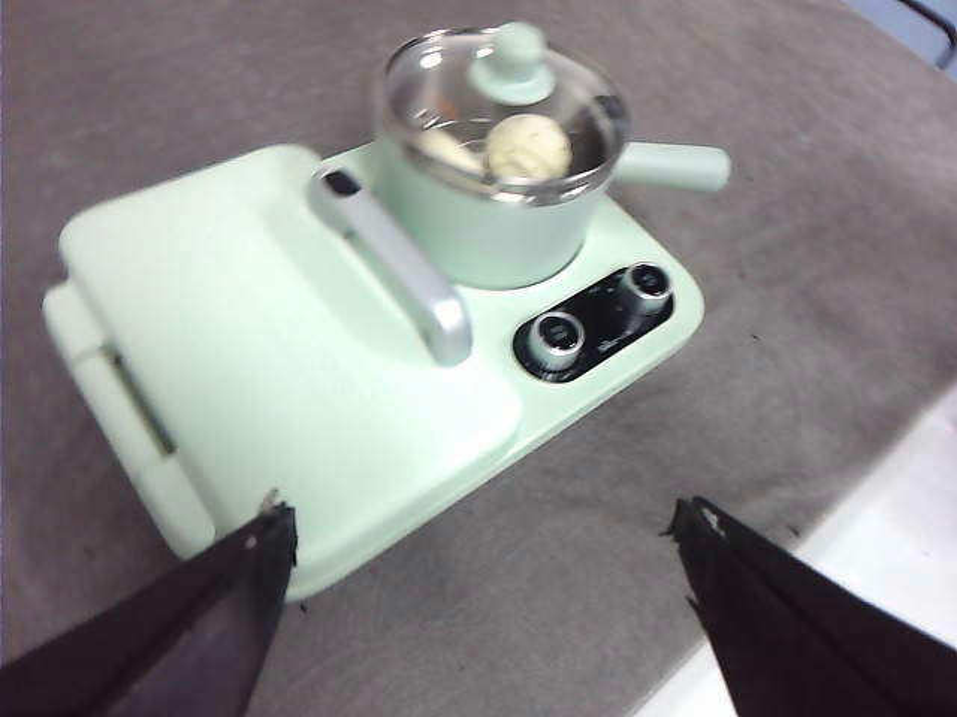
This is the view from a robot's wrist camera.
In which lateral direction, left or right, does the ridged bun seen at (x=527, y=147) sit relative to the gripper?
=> Right, no doubt.
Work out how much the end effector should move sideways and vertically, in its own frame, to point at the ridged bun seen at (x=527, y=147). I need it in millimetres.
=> You'd move 22 mm to the right and 47 mm up.
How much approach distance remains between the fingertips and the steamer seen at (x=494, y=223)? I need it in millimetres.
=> 293 mm along the approach axis.
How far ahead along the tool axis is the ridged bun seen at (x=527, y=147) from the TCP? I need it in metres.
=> Approx. 0.331 m.
